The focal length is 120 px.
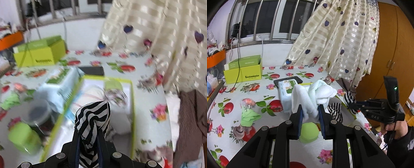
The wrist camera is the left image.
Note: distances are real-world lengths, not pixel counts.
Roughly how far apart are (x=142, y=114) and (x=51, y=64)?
0.455 metres

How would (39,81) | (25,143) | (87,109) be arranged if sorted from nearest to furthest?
1. (87,109)
2. (25,143)
3. (39,81)

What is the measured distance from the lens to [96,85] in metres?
0.363

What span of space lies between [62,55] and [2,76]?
1.242 ft

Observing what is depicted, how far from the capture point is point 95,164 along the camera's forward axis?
0.336 ft

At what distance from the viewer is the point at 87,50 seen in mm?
641

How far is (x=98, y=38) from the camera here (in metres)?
0.584

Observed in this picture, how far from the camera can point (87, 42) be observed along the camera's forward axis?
0.612 m

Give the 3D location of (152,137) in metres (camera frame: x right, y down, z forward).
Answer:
(0.114, 0.113, 0.218)

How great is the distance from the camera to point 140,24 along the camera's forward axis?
0.441 meters

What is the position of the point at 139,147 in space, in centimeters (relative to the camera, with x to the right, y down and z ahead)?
(7.8, 12.7, 20.3)

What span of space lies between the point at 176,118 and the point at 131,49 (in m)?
0.400

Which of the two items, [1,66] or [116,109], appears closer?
[116,109]

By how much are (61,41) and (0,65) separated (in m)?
0.413

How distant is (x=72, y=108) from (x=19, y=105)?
220 millimetres

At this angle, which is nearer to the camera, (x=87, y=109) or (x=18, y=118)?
(x=87, y=109)

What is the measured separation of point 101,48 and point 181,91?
1.656 ft

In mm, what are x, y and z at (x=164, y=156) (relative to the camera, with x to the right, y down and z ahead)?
(130, 137, 175)

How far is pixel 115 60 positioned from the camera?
0.552m

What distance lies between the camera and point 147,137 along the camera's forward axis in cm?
22.1

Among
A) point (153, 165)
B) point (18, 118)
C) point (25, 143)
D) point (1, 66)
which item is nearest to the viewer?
point (153, 165)

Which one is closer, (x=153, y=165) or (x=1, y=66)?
(x=153, y=165)

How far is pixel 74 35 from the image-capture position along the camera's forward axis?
1.968 ft
